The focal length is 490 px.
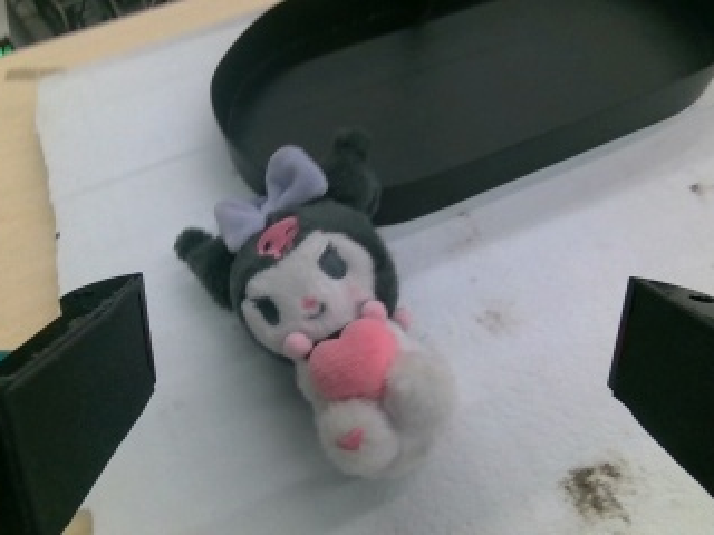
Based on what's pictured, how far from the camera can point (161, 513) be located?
17.9cm

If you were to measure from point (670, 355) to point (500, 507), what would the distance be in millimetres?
119

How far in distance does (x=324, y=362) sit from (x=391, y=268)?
0.046 m

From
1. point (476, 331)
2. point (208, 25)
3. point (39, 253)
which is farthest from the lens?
point (208, 25)

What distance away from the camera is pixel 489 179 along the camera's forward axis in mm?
239

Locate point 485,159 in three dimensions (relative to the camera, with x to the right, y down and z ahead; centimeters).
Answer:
(5.8, -4.9, 22.2)

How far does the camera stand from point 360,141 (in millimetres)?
206

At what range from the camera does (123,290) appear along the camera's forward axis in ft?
0.271

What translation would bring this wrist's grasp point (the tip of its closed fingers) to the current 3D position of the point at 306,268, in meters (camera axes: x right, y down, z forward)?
(-0.021, -0.007, 0.053)

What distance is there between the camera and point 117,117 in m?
0.283

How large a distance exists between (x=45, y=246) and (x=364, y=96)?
0.197 m

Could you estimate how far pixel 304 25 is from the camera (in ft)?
0.960

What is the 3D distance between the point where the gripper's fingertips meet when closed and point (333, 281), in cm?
5.5

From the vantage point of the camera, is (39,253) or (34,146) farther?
(34,146)

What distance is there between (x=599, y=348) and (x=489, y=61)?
7.13 inches

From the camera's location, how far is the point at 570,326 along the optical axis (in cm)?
21.2

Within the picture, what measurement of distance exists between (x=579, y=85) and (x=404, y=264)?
155 mm

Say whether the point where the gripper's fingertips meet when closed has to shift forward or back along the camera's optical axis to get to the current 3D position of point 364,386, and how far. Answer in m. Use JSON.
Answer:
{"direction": "forward", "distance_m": 0.035}

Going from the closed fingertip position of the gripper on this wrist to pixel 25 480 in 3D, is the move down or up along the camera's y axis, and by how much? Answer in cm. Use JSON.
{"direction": "down", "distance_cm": 1.8}

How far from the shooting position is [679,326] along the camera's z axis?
8.2 centimetres

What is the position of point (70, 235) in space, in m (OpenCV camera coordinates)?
(-0.149, -0.017, 0.242)

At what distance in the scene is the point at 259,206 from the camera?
0.196m

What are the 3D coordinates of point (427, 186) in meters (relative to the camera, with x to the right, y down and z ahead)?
(0.031, -0.037, 0.220)

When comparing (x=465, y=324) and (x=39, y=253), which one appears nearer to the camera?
(x=465, y=324)

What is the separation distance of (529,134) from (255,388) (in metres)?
0.192

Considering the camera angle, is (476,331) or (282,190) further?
(476,331)

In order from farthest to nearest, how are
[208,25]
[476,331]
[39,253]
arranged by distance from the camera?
[208,25]
[39,253]
[476,331]
